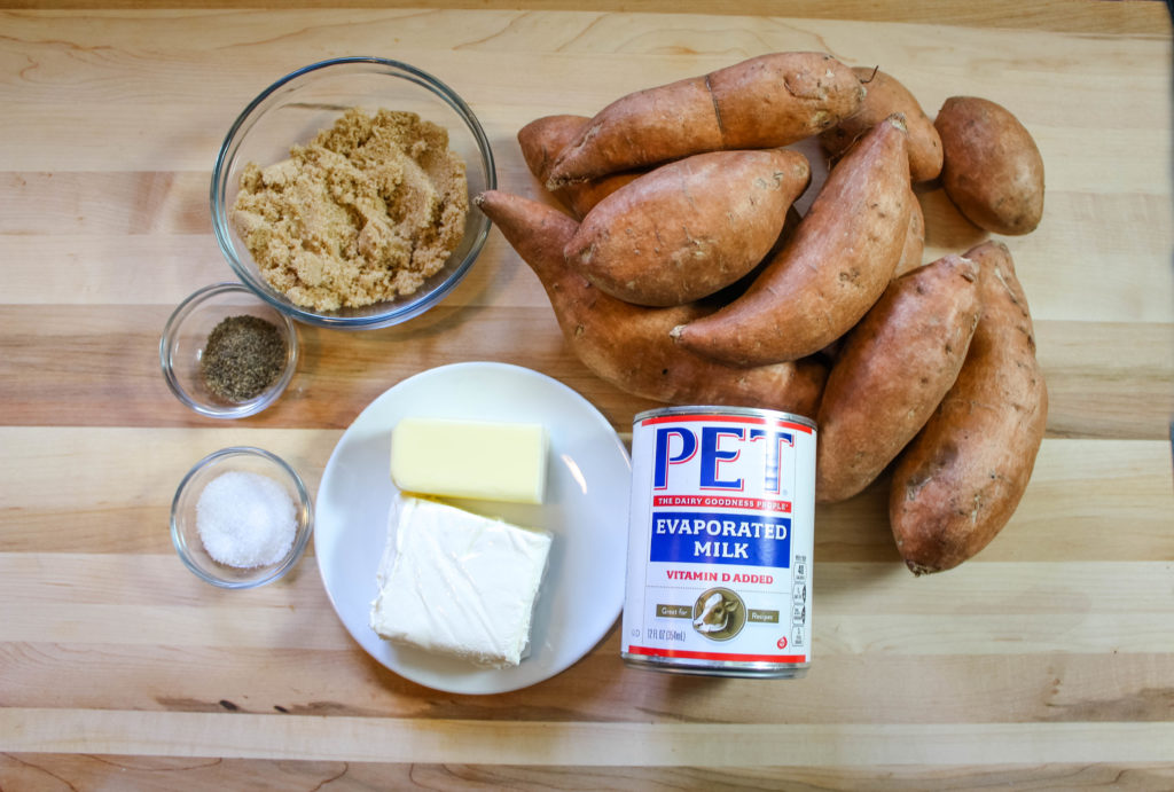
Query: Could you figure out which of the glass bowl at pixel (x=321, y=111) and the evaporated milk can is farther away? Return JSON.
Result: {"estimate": "glass bowl"}
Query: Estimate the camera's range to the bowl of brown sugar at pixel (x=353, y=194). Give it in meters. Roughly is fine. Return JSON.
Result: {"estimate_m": 0.42}
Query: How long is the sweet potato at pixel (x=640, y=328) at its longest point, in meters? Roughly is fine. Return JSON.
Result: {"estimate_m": 0.15}
